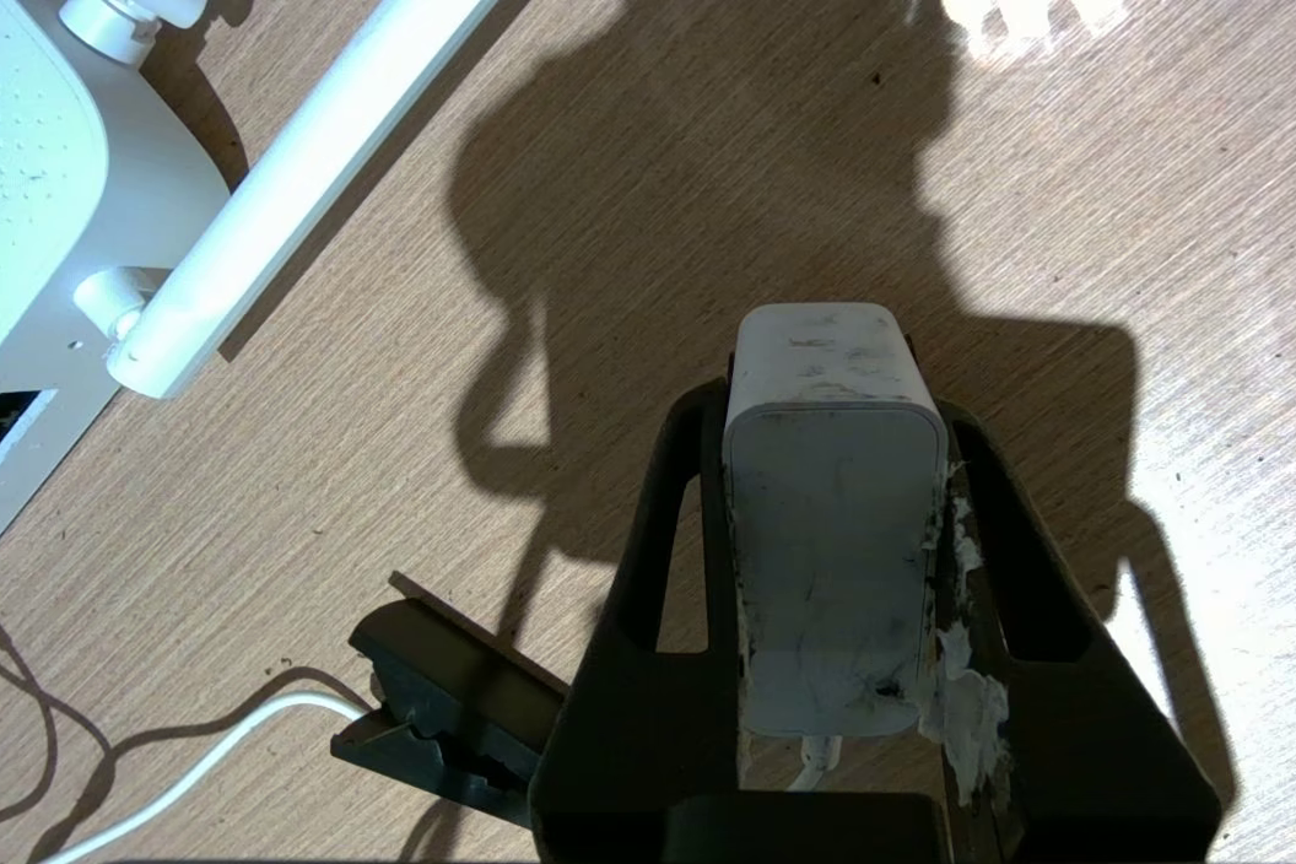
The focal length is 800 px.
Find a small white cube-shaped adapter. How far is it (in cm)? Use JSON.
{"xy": [833, 433], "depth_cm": 10.1}
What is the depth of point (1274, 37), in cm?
13.1
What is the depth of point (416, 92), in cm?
14.0
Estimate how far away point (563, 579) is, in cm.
16.9
